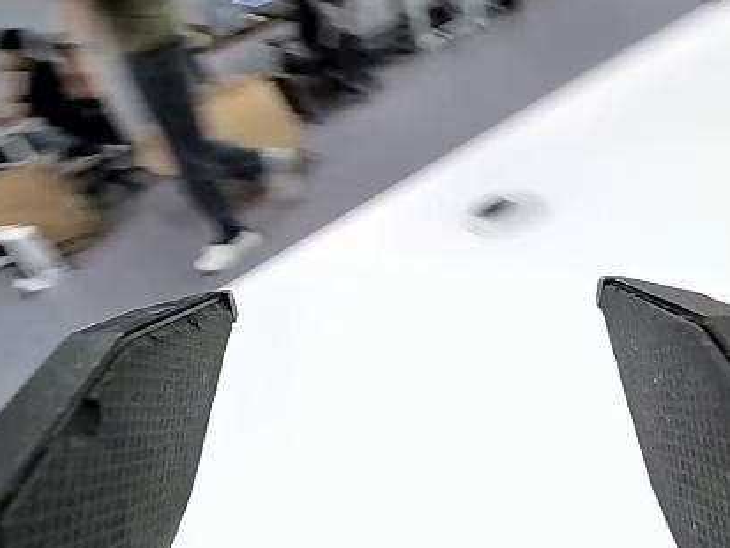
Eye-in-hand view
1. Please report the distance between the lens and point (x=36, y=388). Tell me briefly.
Relative to the camera, point (x=36, y=388) sits at a depth of 0.06 m.
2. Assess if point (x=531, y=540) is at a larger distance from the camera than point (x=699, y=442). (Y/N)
Y.
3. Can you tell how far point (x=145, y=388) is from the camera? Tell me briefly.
From the viewpoint of this photo, point (x=145, y=388) is 0.07 m away.
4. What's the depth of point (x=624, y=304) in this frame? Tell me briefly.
The distance from the camera to point (x=624, y=304) is 0.09 m.
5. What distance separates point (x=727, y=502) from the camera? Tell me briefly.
Measured from the camera, point (x=727, y=502) is 0.06 m away.
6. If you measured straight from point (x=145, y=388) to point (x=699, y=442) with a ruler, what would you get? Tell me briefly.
From point (x=145, y=388) to point (x=699, y=442) it is 0.07 m.
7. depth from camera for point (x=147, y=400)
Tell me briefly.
Point (x=147, y=400) lies at roughly 0.07 m from the camera.
